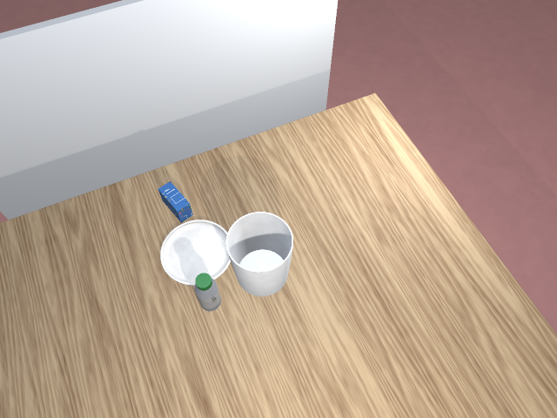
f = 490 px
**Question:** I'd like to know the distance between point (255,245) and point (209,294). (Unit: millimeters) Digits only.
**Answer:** 164

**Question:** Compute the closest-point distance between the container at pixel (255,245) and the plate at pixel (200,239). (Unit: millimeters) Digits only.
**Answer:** 15

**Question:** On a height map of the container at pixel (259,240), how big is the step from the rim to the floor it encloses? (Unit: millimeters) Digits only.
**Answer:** 139

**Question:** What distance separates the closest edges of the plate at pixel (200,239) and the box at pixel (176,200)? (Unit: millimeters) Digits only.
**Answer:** 10

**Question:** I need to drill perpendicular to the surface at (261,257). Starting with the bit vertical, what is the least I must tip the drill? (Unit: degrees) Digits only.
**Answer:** 0

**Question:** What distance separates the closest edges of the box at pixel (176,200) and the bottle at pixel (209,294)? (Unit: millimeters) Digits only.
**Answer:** 177

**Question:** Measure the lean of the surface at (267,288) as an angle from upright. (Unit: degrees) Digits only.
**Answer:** 4

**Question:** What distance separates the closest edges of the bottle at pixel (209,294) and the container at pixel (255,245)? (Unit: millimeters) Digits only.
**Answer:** 42

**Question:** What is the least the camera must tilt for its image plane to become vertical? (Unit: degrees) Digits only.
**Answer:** 59

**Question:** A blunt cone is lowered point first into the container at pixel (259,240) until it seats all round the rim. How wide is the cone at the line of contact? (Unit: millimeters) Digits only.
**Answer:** 120

